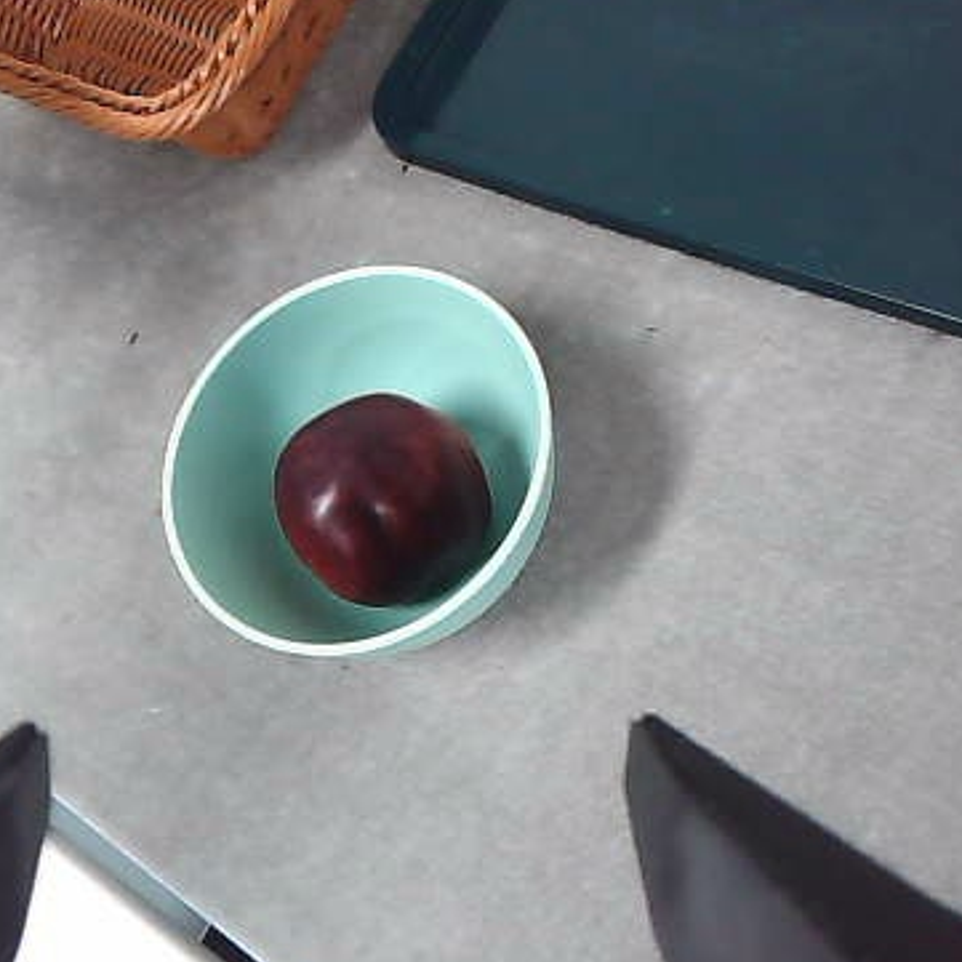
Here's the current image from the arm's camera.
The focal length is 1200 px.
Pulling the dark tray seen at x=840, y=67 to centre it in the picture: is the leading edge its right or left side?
Left

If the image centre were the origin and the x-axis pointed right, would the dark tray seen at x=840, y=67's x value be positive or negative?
Positive

